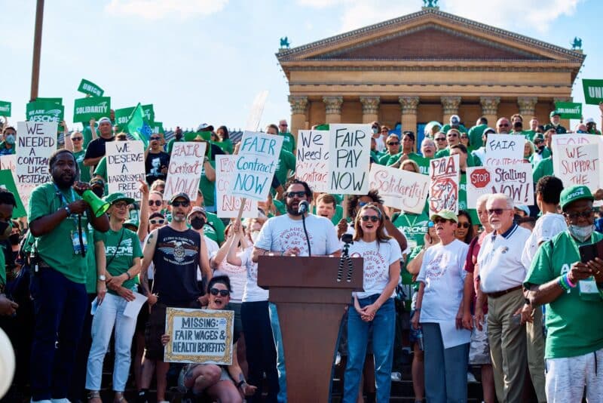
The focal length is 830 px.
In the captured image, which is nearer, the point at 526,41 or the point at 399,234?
the point at 399,234

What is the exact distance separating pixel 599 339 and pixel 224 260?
4313 millimetres

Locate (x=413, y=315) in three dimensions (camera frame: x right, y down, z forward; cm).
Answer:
(106, 108, 787)

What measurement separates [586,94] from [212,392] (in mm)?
7933

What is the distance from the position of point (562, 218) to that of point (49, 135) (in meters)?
7.82

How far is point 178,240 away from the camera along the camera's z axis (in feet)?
26.7

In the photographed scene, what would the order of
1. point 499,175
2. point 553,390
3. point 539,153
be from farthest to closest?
point 539,153
point 499,175
point 553,390

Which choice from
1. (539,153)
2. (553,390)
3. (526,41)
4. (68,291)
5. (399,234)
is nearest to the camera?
(553,390)

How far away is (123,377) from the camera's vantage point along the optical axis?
7.73m

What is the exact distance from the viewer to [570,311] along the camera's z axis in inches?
214

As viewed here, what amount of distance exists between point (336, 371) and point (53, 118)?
8047mm

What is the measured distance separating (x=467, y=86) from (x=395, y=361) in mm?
40405

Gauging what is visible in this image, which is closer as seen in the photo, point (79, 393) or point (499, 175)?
point (79, 393)

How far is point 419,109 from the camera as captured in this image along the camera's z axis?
4884 centimetres

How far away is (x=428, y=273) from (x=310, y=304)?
2196 millimetres

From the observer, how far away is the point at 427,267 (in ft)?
25.4

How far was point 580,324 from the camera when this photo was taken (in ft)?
17.6

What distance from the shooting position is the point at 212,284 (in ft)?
26.3

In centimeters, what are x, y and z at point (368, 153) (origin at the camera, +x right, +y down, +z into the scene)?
(78, -56, 962)

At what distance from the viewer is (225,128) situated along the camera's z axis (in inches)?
606

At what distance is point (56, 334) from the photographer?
6.82m

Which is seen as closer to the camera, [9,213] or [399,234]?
[9,213]

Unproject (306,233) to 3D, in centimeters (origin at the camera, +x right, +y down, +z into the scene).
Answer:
(4, 26, 673)
